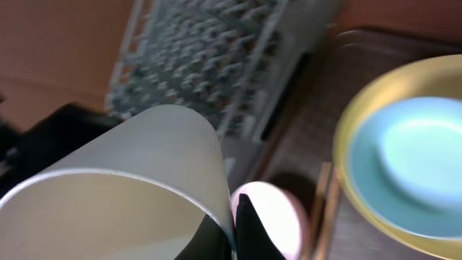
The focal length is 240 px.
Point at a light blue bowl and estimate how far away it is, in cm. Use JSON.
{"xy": [405, 166], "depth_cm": 24.5}
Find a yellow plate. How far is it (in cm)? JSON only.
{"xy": [429, 78], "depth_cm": 23.4}
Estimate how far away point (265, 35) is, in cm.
28.5
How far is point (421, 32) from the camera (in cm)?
25.2
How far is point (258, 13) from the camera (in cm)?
41.6
